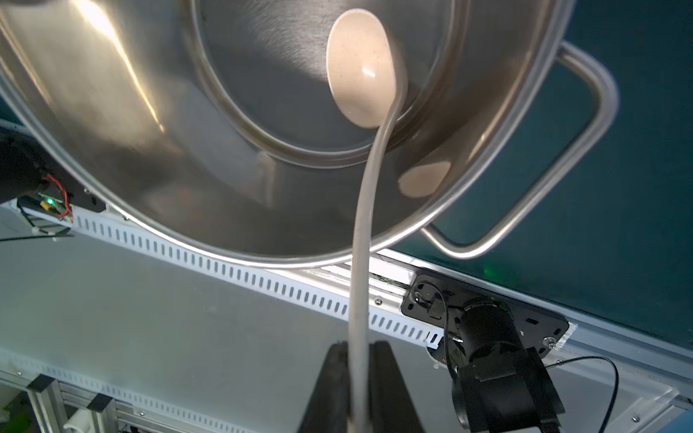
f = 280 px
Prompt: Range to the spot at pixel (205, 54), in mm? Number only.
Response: 277

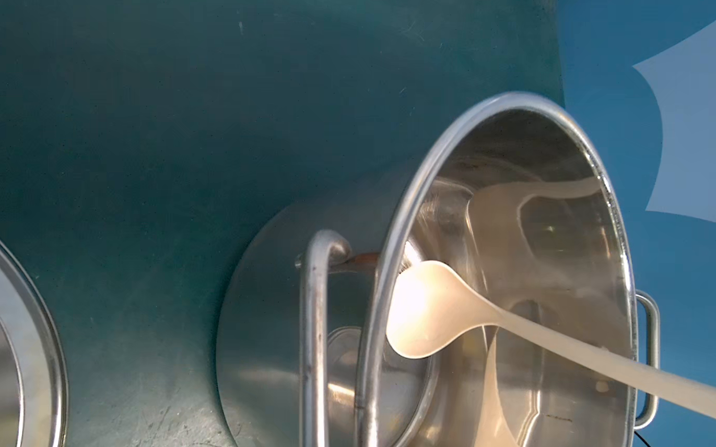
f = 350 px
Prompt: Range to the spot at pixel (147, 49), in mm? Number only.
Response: 222

